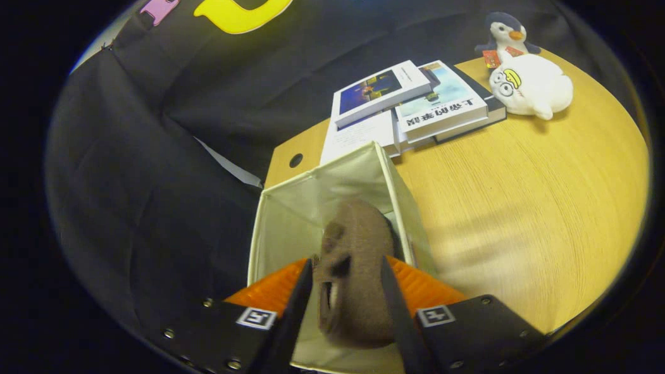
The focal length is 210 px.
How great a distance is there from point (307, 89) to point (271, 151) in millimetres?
387

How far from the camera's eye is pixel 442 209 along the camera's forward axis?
299mm

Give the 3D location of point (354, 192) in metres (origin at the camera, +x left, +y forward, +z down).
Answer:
(-0.030, 0.294, 0.009)

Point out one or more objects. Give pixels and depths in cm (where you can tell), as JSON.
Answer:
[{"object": "open storage box", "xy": [279, 223], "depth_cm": 29.4}, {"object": "brown shoe", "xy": [352, 273]}]

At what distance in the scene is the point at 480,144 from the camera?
300 mm

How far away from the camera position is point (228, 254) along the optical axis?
742mm

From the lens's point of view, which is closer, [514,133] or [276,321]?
[276,321]

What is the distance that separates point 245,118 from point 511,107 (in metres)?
0.867

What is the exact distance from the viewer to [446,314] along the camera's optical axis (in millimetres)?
59

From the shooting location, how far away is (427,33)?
422mm

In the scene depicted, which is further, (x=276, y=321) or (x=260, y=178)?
(x=260, y=178)

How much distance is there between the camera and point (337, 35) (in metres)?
0.476

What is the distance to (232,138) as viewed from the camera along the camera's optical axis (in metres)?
0.843

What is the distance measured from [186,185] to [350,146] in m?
0.696

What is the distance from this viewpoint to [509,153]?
0.257 metres

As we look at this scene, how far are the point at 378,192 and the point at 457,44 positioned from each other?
0.653 metres

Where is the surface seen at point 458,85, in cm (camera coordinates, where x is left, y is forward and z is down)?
(-25.0, 31.4, -23.4)

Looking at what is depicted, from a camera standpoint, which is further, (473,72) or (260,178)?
(260,178)
